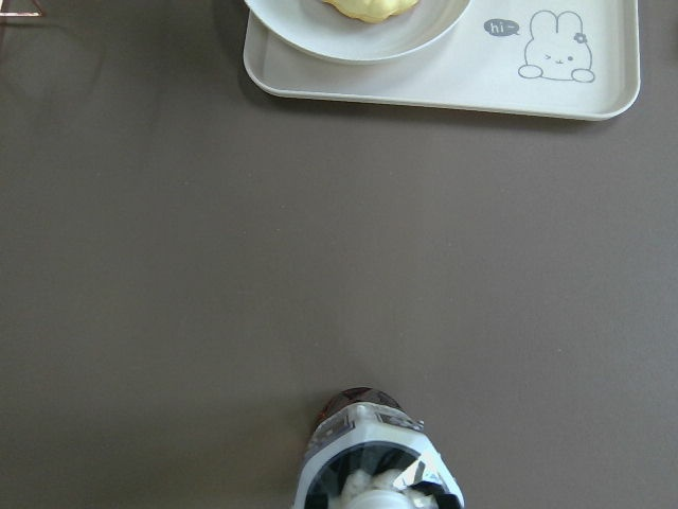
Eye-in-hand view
please estimate depth for point (642, 29)
Use inches.
=> About 15.5 in from the camera.
camera to point (325, 120) distance pls
Use inches.
=> Its depth is about 15.1 in.
What's the camera depth reading for point (189, 334) in inches?
=> I'd estimate 13.9 in.
Give the depth of point (174, 330) relative to the camera. Use inches.
=> 13.9 in or so.
From the viewpoint of this shot, is point (546, 363) under 25 in away? Answer yes or no.
=> yes
How far is point (607, 90) from me, looking through this camera in inches?
=> Roughly 15.1 in.
Estimate depth: point (232, 247). Use inches.
=> About 14.4 in from the camera.
